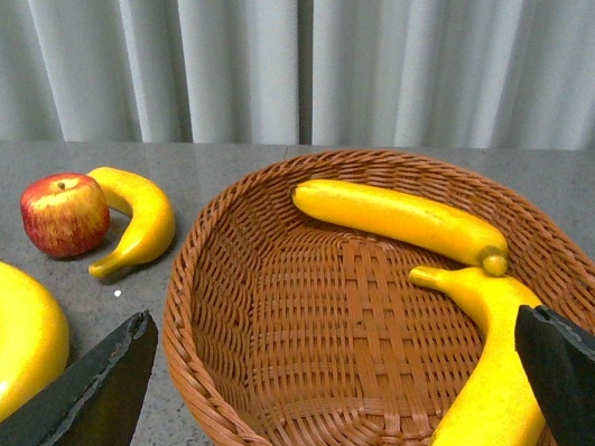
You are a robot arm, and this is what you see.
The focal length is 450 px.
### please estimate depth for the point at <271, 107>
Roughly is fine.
629 millimetres.

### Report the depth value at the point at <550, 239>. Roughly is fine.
304 millimetres.

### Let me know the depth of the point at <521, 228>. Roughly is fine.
332 millimetres.

